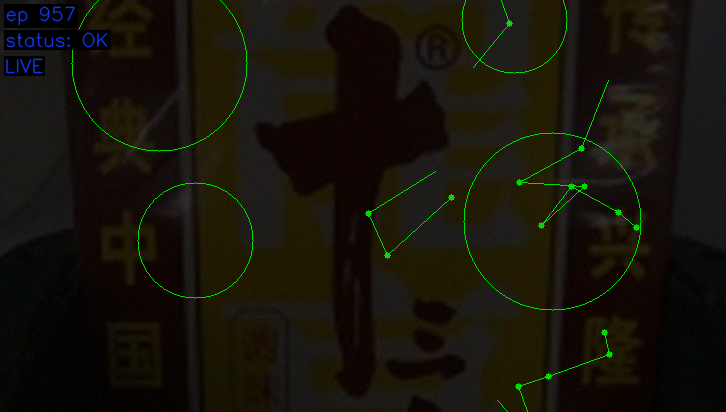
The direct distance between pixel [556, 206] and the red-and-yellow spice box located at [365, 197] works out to 17mm.
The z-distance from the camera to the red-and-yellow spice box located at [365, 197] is 80mm.
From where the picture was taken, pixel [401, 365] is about 82mm away.
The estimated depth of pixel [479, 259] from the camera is 81mm.
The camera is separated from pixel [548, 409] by 84mm.
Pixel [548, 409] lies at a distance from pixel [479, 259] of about 16mm.
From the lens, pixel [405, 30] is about 78mm away.
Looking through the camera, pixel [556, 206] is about 81mm away.
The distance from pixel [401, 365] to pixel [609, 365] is 19mm.
